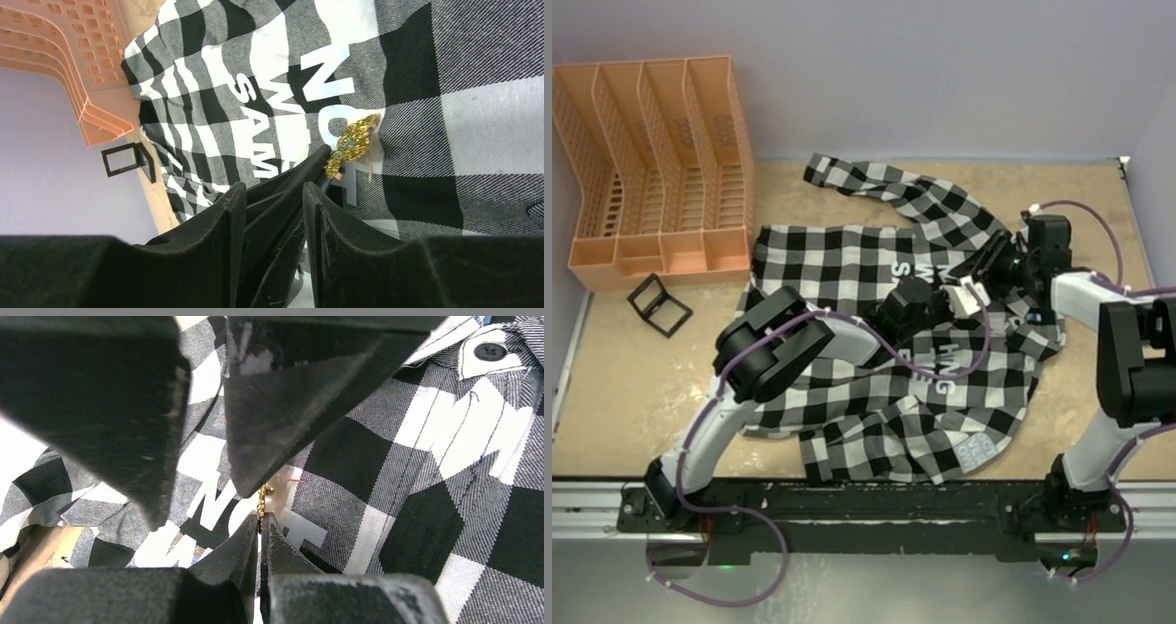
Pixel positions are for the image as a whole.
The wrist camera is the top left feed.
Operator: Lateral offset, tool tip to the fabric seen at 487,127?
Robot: 0.094 metres right
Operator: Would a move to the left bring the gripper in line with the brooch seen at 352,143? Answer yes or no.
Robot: no
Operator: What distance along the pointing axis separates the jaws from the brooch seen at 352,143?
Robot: 0.029 metres
